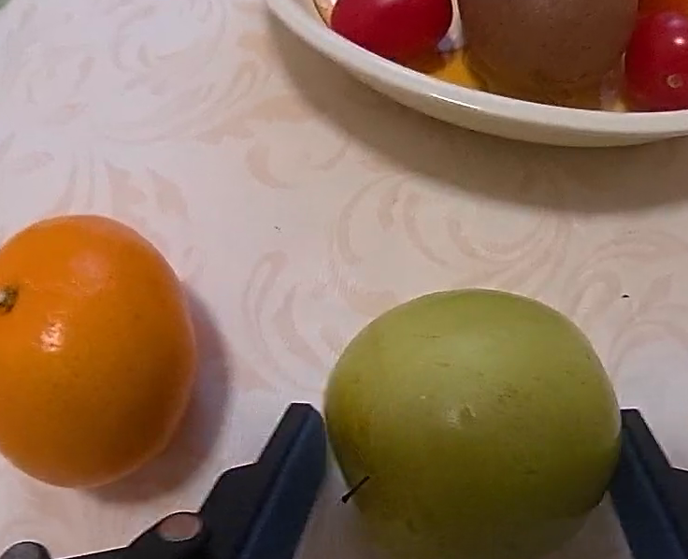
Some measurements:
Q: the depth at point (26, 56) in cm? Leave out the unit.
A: 19.6
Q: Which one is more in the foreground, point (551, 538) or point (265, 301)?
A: point (551, 538)
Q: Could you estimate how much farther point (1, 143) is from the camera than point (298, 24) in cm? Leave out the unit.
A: 4.3
